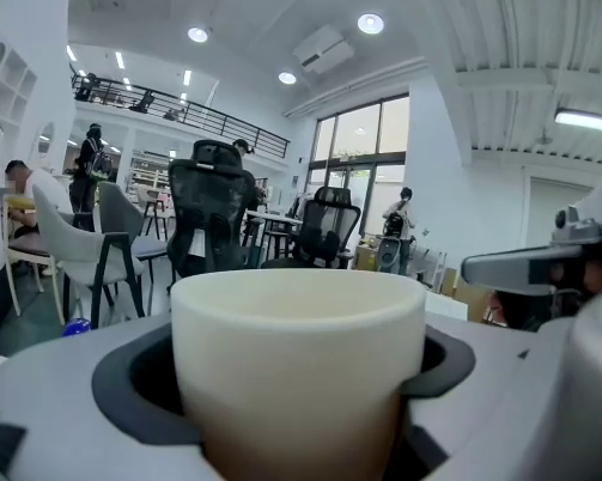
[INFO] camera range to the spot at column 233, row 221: 1.02 meters
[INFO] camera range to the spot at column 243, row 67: 4.12 meters
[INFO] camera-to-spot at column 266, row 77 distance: 4.59 meters
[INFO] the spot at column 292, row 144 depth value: 5.96 meters
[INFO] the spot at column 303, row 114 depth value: 5.45 meters
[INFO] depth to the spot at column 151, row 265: 1.28 meters
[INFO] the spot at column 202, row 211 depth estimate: 0.96 meters
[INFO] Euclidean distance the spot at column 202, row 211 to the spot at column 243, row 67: 6.33 meters
